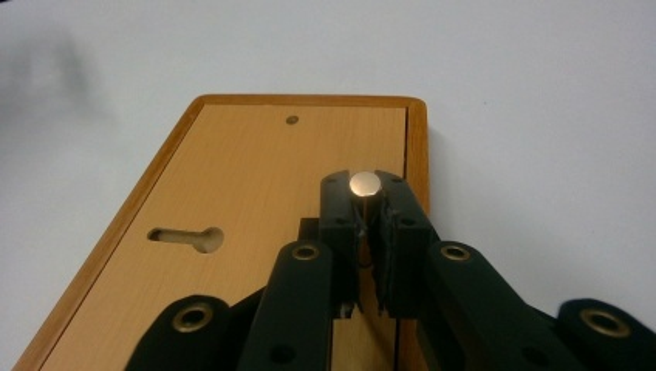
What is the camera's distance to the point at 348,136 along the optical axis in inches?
5.56

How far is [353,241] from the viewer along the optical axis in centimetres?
7.7

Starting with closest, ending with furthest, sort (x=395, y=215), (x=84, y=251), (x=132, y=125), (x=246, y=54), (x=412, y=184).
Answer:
(x=395, y=215)
(x=412, y=184)
(x=84, y=251)
(x=132, y=125)
(x=246, y=54)

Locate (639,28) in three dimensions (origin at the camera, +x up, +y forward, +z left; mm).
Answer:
(97, 208, -193)

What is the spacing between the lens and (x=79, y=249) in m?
0.15

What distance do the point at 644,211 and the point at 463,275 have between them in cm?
12.6

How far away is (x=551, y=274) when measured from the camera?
0.409ft

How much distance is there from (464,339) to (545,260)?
97 millimetres

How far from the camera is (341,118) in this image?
15.3cm

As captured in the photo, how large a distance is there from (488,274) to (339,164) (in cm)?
7.4

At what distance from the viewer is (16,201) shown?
0.576 ft

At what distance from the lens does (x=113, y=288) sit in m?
0.10

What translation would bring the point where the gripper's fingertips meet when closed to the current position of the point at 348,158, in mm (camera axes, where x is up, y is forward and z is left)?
(17, 17, 1)

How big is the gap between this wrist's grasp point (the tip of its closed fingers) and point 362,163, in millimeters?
21

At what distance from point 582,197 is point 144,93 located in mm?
252

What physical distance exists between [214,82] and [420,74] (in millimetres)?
132

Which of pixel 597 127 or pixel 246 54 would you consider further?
pixel 246 54

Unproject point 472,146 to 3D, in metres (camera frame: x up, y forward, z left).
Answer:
(0.019, 0.166, -0.072)

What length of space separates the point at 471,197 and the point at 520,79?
0.301 ft

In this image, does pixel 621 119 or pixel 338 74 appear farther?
pixel 338 74

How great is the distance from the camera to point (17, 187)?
7.14 inches

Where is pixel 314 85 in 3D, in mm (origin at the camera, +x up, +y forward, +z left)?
(61, 208, 8)

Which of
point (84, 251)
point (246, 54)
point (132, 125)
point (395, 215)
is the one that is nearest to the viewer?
point (395, 215)

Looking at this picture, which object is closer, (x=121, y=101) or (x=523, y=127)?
(x=523, y=127)

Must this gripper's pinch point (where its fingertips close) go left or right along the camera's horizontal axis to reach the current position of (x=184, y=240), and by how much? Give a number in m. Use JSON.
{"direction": "left", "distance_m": 0.054}

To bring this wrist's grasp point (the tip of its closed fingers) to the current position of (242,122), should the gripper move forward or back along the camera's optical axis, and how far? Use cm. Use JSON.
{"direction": "forward", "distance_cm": 4.9}

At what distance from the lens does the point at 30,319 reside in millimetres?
136
